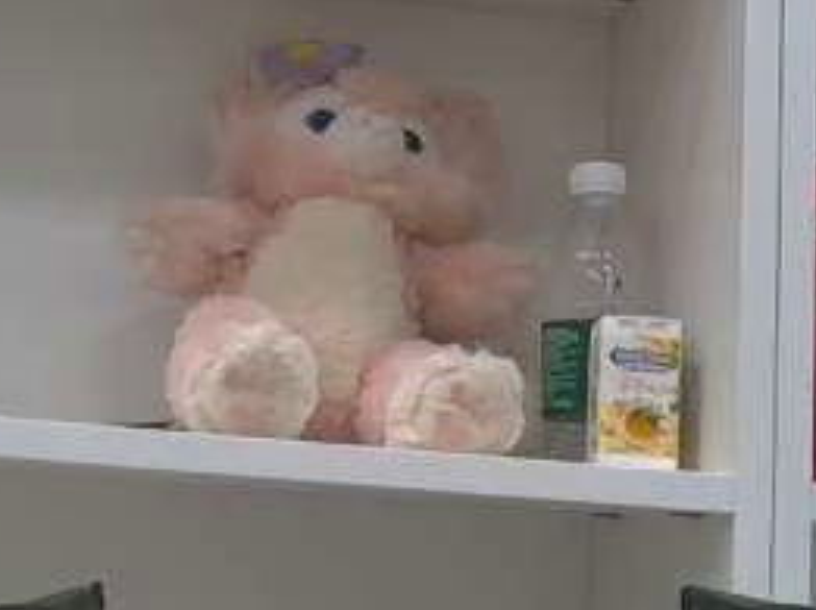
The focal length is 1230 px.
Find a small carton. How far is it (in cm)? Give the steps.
Pixel: (639, 351)
Opposite edges: (593, 390), (684, 393)
Apparent size = √((684 − 593)² + (393 − 390)²) = 91 px
Real size ≈ 4.5 cm
Depth = focal length × real size ÷ apparent size = 1230 × 4.5 ÷ 91 = 60.8 cm
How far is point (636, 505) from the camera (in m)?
0.566
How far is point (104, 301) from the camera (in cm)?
79.4
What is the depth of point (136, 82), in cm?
81.6
